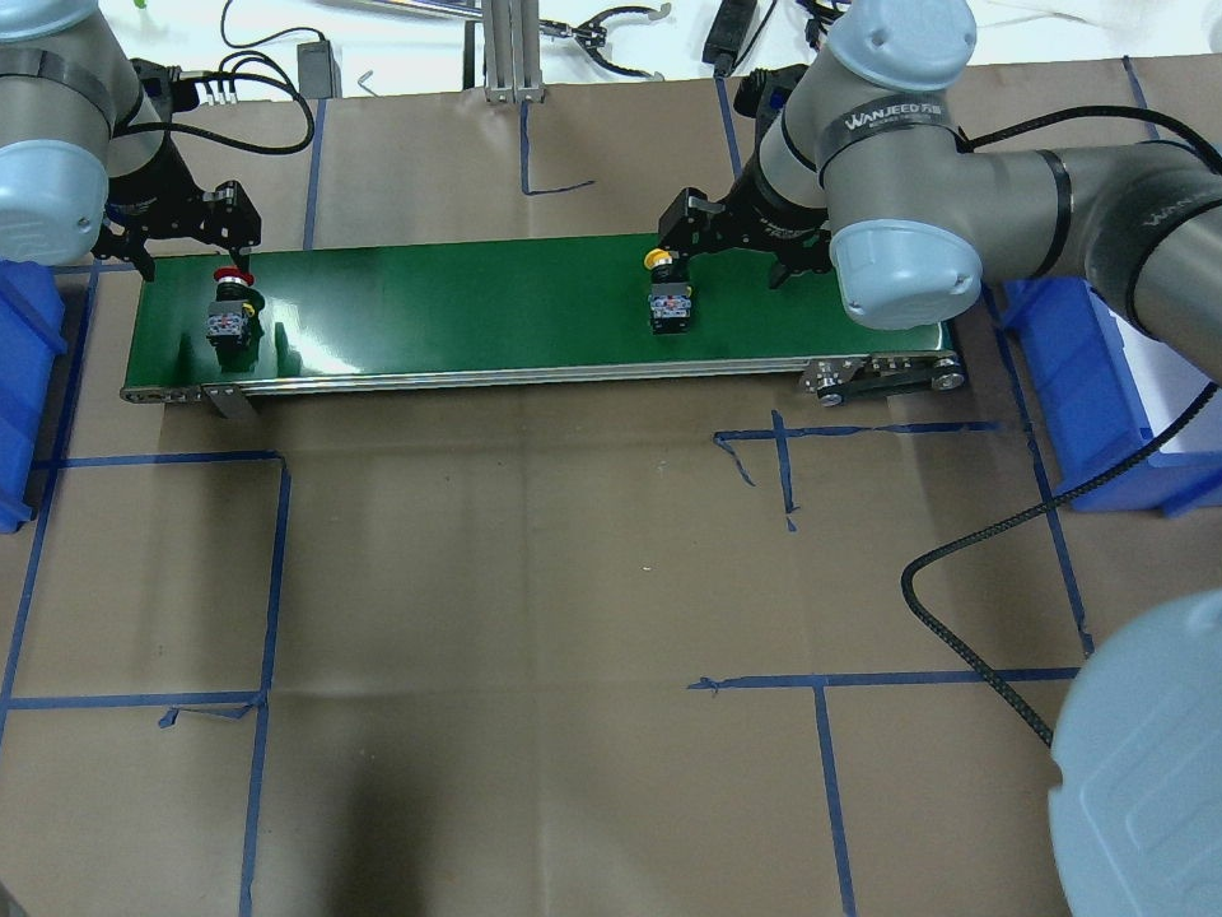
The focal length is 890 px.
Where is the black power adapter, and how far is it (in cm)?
(731, 23), 120.6 cm
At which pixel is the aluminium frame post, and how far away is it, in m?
(512, 27), 0.972 m
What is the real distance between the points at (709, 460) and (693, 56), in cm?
63.3
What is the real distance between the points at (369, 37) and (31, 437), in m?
0.72
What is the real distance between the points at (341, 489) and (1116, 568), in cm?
71.8
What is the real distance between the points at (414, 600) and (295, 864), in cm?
24.0
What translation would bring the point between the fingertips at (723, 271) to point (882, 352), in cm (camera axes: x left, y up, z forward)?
-15.3, -7.1, 1.9
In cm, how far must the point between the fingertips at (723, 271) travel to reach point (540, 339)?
18.1
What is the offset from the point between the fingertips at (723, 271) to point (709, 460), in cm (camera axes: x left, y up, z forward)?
0.0, -17.2, 5.7
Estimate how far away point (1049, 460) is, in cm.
84.6
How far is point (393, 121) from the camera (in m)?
1.08
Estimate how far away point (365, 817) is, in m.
0.75
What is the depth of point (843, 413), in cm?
87.5
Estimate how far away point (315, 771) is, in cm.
77.0
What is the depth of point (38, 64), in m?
0.54
